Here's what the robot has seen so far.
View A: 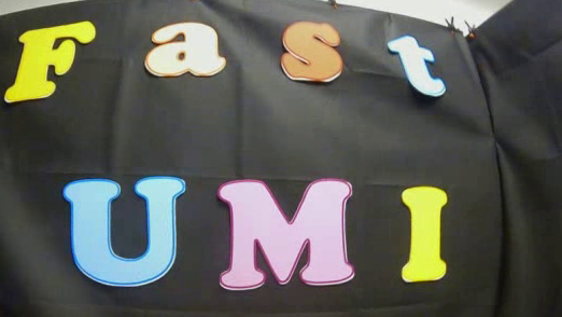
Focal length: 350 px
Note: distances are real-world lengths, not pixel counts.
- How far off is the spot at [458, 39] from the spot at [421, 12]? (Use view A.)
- The straight-line distance between the spot at [421, 12] and the spot at [458, 39] is 0.195m.
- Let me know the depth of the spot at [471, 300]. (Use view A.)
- Looking through the camera, the spot at [471, 300] is about 0.915m away.
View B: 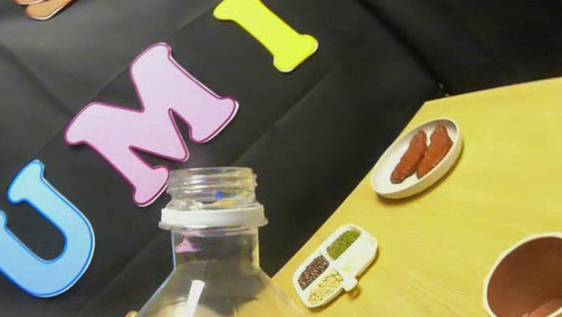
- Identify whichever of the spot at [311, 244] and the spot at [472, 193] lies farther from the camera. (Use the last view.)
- Given the spot at [311, 244] and the spot at [472, 193], the farther one from the lens is the spot at [311, 244].
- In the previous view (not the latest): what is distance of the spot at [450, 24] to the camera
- The distance between the camera and the spot at [450, 24] comes out to 1.297m.
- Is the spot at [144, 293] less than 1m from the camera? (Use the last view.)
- Yes.
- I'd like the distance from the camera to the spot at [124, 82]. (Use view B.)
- The camera sees the spot at [124, 82] at a depth of 0.754m.
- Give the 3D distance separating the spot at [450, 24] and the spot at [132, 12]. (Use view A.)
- The segment joining the spot at [450, 24] and the spot at [132, 12] has a length of 1.236m.
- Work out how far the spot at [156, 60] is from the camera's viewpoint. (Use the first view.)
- The spot at [156, 60] appears at a camera distance of 0.920m.
